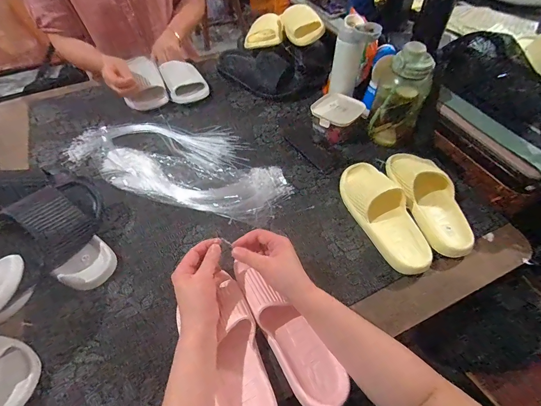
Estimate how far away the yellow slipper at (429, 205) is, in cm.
59.8
